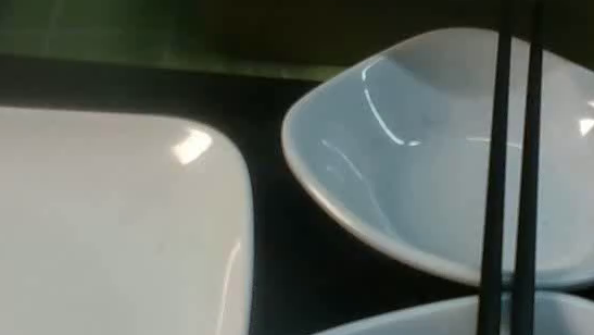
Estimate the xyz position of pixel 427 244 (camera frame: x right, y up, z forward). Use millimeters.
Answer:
(42, -25, 316)

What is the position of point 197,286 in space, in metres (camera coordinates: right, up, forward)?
(-0.030, -0.036, 0.297)

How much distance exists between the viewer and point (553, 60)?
1.192 ft

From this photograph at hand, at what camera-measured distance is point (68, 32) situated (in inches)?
16.52

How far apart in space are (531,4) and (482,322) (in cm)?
16.3

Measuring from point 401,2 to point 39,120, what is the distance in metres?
0.138

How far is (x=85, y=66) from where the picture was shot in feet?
1.244

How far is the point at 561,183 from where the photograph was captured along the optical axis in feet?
1.107

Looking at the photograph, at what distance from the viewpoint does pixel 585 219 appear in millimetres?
323

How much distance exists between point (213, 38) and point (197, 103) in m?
0.048

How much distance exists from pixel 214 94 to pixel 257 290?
0.100 m

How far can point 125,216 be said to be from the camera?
321 mm

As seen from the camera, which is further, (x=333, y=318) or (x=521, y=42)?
(x=521, y=42)

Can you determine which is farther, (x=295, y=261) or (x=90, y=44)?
(x=90, y=44)

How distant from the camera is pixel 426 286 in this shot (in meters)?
0.297

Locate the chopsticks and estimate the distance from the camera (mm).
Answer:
[522, 321], 258 mm

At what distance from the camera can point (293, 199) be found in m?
0.330
